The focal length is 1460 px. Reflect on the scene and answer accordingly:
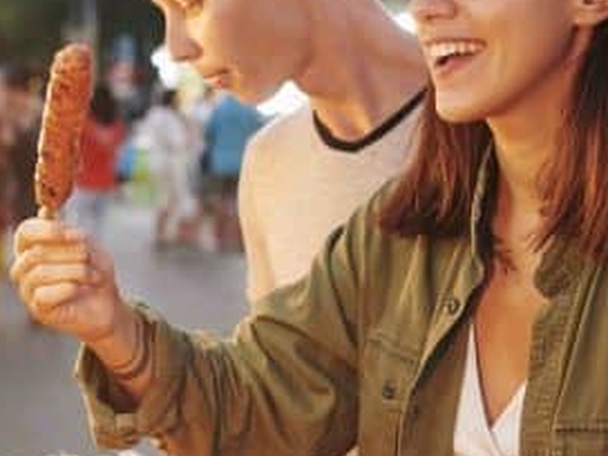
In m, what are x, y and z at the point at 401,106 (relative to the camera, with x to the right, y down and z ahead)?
(0.24, -0.30, 3.64)

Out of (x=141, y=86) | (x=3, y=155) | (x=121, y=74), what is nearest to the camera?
(x=3, y=155)

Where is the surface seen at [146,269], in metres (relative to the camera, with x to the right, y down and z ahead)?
(-2.32, 0.61, 21.46)

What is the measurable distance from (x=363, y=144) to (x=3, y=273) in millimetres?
17525

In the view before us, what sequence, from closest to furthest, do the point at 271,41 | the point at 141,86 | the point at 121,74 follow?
the point at 271,41, the point at 121,74, the point at 141,86

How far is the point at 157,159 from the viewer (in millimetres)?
25031

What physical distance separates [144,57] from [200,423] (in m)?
64.4

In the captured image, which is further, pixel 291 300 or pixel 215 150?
pixel 215 150

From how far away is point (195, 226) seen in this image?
2576 centimetres

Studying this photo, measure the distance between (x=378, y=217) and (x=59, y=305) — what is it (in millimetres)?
669

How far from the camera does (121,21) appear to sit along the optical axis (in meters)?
66.8

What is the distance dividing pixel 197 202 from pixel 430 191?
2314 cm

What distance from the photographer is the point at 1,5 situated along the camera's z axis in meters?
78.9

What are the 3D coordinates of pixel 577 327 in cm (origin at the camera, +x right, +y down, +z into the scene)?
(43, 16, 238)

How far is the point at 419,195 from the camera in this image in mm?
2763

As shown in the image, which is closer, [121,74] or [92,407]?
[92,407]

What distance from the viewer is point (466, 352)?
8.39 ft

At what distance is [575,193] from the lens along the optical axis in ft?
7.96

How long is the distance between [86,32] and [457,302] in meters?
49.1

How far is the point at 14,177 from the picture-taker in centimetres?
1860

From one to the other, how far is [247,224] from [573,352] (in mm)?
1623

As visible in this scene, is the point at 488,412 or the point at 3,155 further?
the point at 3,155

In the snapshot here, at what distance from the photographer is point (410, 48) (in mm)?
3740
